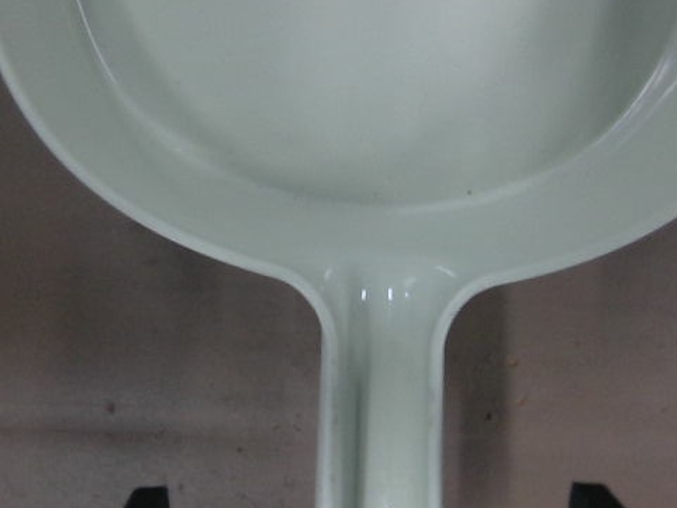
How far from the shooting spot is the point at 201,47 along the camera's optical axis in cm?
21.1

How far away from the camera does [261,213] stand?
0.205m

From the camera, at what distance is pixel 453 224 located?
20.2cm

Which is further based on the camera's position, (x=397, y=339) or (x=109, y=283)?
(x=109, y=283)

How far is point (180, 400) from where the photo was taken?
0.230 metres

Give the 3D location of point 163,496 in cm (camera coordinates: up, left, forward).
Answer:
(-5.3, 3.8, 14.0)

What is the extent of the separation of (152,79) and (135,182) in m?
0.056

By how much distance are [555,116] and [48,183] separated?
0.557 ft

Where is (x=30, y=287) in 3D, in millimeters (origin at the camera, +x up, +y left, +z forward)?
(-12, 107, 224)

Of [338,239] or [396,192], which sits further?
[396,192]

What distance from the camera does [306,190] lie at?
22.0 centimetres

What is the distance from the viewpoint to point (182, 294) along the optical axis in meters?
0.225

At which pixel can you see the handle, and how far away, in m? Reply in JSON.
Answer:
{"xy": [377, 448], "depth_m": 0.163}

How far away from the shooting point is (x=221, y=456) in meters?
0.233

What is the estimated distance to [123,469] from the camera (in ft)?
0.765

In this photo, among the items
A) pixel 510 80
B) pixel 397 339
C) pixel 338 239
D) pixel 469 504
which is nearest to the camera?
pixel 397 339

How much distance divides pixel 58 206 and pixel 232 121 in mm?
67

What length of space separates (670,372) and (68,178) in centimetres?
21.8
